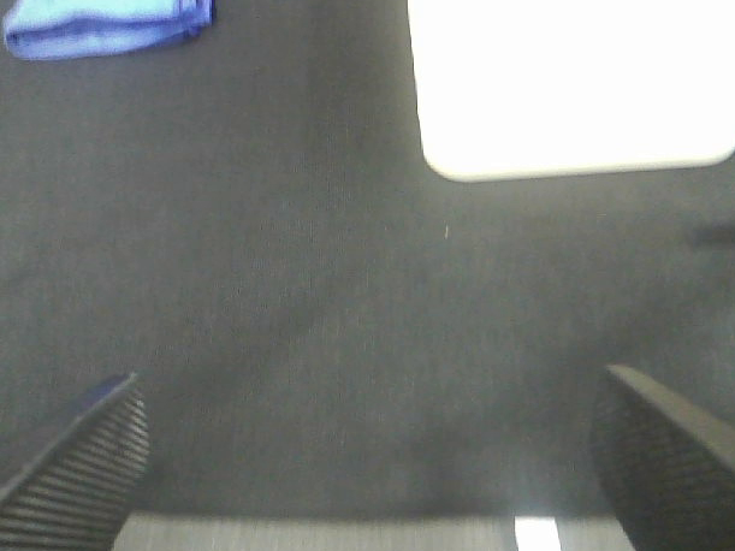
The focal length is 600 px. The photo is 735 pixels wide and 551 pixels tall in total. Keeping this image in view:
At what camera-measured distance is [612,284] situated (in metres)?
0.266

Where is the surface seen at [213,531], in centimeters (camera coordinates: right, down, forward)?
(-5.7, 9.4, 22.7)

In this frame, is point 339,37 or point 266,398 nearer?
point 266,398

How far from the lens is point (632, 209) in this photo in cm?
28.3

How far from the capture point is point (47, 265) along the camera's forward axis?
0.292 meters

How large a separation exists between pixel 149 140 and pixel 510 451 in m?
0.239

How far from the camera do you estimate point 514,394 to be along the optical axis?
0.803 feet

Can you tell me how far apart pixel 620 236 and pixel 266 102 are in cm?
19.7

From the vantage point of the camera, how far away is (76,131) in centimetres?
32.9

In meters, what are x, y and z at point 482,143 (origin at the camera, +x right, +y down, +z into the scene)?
(0.056, -0.064, 0.291)

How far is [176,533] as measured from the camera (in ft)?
0.747

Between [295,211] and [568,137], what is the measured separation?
13.6 centimetres

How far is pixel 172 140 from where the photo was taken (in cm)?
32.3

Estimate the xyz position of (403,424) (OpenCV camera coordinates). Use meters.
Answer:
(0.014, 0.059, 0.242)

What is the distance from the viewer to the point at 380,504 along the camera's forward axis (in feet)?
0.747

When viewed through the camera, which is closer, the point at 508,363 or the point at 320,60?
the point at 508,363

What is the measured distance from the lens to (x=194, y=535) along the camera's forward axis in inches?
8.93

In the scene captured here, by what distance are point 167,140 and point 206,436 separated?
0.535 ft

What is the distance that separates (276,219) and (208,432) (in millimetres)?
104

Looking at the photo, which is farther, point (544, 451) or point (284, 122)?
point (284, 122)

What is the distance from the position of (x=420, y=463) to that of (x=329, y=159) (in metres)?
0.158
